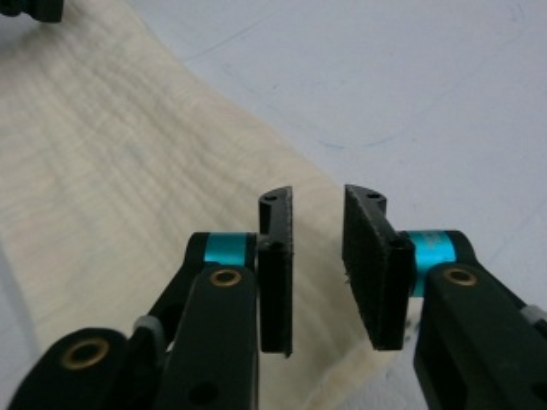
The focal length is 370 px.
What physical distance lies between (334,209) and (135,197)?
100 millimetres

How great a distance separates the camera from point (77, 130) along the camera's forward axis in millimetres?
224

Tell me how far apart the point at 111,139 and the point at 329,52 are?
0.142 metres

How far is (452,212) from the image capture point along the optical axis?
16.4 cm

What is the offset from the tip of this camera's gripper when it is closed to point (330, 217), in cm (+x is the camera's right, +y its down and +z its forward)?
(1.5, -0.1, 5.3)

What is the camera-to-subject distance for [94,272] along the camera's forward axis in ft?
0.560

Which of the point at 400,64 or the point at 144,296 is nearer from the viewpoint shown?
the point at 144,296

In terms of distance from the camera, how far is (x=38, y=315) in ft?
0.535

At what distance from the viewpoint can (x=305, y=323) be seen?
0.133 metres

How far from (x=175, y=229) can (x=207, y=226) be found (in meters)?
0.016

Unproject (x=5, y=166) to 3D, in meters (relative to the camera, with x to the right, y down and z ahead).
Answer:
(-0.154, -0.022, 0.215)

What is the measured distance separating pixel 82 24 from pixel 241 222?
0.731 ft

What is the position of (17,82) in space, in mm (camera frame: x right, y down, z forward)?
(-176, -85, 258)

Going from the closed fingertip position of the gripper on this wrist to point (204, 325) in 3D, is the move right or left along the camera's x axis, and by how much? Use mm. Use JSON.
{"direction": "left", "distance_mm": 21}

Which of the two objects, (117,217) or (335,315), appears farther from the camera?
(117,217)

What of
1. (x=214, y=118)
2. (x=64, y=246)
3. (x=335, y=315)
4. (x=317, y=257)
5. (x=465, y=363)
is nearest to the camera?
(x=465, y=363)

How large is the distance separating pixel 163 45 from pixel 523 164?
9.17 inches

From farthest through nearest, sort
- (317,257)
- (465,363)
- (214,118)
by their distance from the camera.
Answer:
(214,118) → (317,257) → (465,363)

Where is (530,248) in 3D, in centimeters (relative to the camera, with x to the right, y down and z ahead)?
(10.6, 1.8, 15.0)

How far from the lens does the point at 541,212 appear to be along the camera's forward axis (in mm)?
158

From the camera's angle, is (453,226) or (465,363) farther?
(453,226)

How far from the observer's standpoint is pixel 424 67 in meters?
0.215

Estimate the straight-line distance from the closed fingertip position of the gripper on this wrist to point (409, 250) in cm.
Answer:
4.2

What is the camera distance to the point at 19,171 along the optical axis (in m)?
0.211

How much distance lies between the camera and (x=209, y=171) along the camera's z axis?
19.2 cm

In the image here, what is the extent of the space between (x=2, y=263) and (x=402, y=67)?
0.777ft

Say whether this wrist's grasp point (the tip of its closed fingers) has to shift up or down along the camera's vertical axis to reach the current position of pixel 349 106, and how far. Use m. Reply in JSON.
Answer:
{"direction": "up", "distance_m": 0.061}
